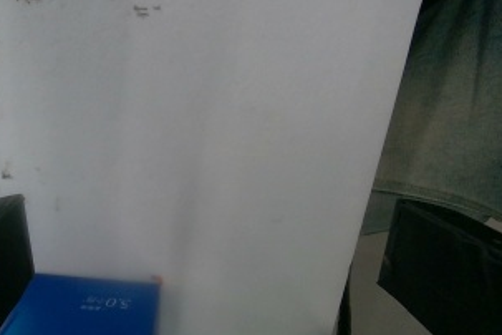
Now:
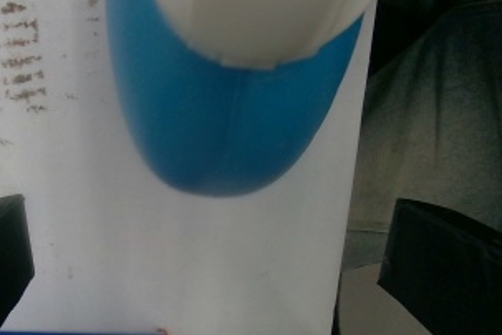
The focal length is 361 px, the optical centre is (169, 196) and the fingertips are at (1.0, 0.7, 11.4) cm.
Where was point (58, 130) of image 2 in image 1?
[53, 27]
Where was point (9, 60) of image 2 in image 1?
out of view
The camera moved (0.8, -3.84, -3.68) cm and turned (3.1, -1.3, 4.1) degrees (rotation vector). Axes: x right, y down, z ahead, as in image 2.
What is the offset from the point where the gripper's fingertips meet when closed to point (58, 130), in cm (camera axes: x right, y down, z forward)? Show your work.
Same point in image 1: (53, 27)
Lens distortion: small
Corrected for the turn = (53, 27) rotated by (-3.1, 1.3, -4.1) degrees = (54, 59)
Parallax in y = 59 - 130 = -71 px
Pixels from centre = 59 - 196 = -137 px
Depth = (focal length · move down - pixels from centre · move ahead) / parallax = (361 · (-3.84) - (-137) · (-3.68)) / (-71) = (-1386.24 - 504.16) / (-71) = -1890.4 / (-71) = 26.6 cm
Right of the camera = (x - centre x) · depth / focal length = (58 - 169) · 26.6 / 361 = -8.2 cm
Down from the camera = (y - centre y) · depth / focal length = (130 - 196) · 26.6 / 361 = -4.9 cm
From the fingertips = (right, down, depth) - fingertips = (-8.2, -4.9, 26.6) - (1.0, 0.7, 11.4) = (-9.2, -5.6, 15.2) cm
Would closing now pinch that exact spot? no
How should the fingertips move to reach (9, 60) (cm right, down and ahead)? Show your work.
Same point in image 1: out of view, so can't triangulate
Depth by eye ≈ 25.0 cm
Right of the camera = (x - centre x) · depth / focal length = (9 - 169) · 25.0 / 361 = -11.1 cm
Down from the camera = (y - centre y) · depth / focal length = (60 - 196) · 25.0 / 361 = -9.4 cm
From the fingertips = (right, down, depth) - fingertips = (-11.1, -9.4, 25.0) - (1.0, 0.7, 11.4) = (-12.1, -10.1, 13.6) cm
Would closing now pinch that exact spot? no
